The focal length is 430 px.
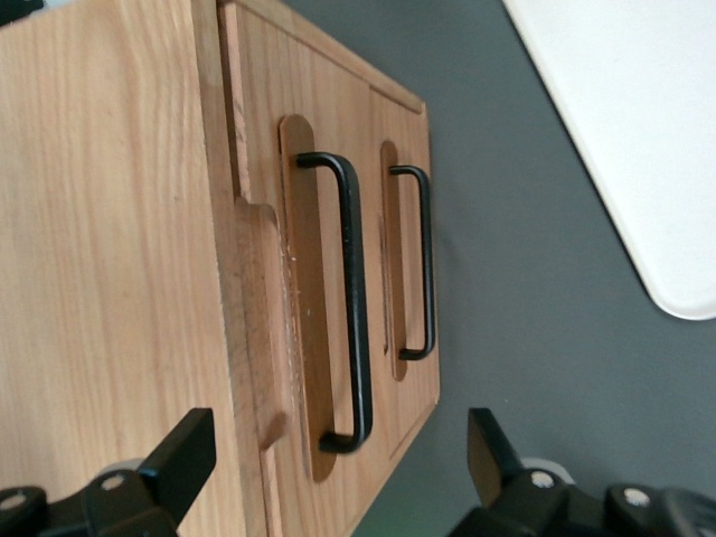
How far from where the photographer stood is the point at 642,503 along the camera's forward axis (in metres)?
0.086

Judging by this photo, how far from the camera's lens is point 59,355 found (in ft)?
0.831

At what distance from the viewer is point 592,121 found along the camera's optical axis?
41.0 centimetres

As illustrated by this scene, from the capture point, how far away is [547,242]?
44.6 centimetres

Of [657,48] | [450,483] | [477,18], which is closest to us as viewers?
[657,48]

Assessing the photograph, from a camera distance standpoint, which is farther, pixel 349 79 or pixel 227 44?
pixel 349 79

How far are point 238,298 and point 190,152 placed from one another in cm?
6.7

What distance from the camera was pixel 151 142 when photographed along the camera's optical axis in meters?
0.196

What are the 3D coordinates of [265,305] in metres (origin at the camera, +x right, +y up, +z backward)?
(-0.049, -0.018, -0.215)

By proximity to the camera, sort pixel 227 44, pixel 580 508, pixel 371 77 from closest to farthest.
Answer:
pixel 580 508 < pixel 227 44 < pixel 371 77

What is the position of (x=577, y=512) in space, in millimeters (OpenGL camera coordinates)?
(46, -52, -92)

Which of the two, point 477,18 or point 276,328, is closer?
point 276,328

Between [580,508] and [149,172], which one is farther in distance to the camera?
[149,172]

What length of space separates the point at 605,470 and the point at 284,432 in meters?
0.398

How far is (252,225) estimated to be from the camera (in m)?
0.206

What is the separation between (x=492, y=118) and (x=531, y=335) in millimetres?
235

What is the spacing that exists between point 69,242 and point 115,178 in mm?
55

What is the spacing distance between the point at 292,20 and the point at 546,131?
29.8cm

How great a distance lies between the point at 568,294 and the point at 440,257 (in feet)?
0.463

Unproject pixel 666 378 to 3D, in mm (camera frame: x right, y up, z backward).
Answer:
(296, -107, -417)

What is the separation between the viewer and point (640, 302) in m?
0.417

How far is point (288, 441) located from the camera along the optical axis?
8.77 inches

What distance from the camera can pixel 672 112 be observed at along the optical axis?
0.383 meters
